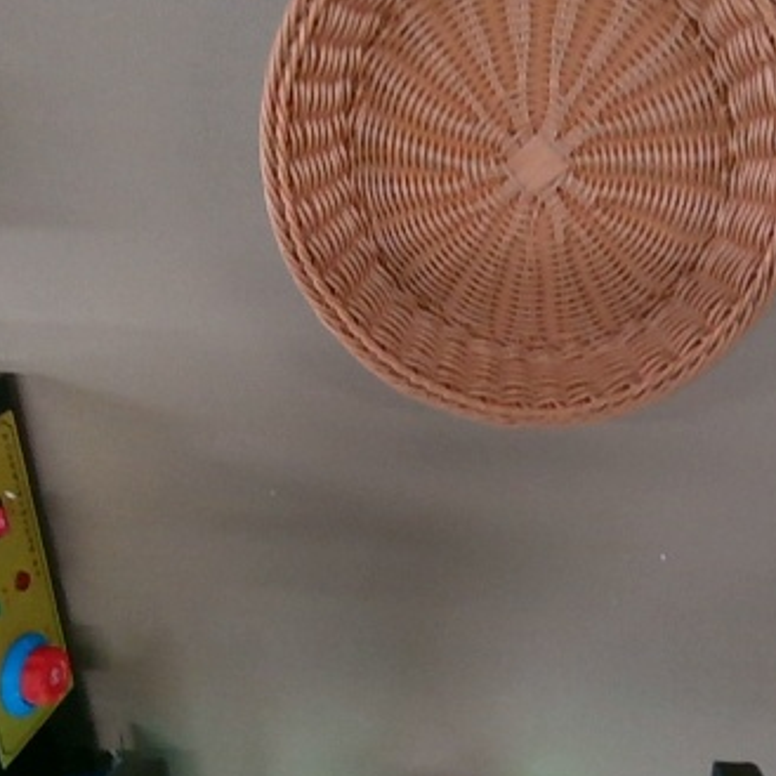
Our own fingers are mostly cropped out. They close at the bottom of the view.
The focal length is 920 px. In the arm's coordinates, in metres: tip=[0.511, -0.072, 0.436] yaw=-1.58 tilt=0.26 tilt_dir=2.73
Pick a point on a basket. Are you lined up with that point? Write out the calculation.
Basket: at (541, 152)
Where the gripper would land: (563, 292)
Error right in the image: about -0.014 m
Error up in the image: about 0.080 m
Image right, in the arm's axes = (cos(yaw), sin(yaw)) = (cos(-1.58), sin(-1.58)) = (-0.009, -1.000)
Image up, in the arm's axes = (-sin(yaw), cos(yaw)) = (1.000, -0.009)
Move = error right * image right + error up * image up = -0.014 * (-0.009, -1.000) + 0.080 * (1.000, -0.009) = (0.080, 0.013) m
New position = tip + move = (0.511, -0.072) + (0.080, 0.013) = (0.591, -0.059) m
Length of the move = sqrt(0.080^2 + 0.013^2) = 0.081 m
Lined up (within 0.02 m)? 0.081 >= 0.02, so no
